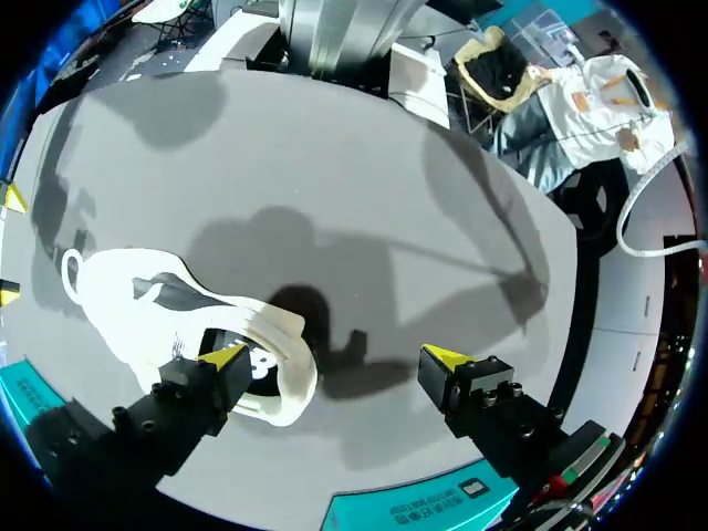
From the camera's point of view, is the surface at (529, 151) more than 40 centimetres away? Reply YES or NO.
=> YES.
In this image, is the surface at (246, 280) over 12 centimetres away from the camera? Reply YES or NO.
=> YES.
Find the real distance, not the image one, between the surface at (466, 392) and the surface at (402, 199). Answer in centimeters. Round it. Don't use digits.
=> Twenty-five centimetres.
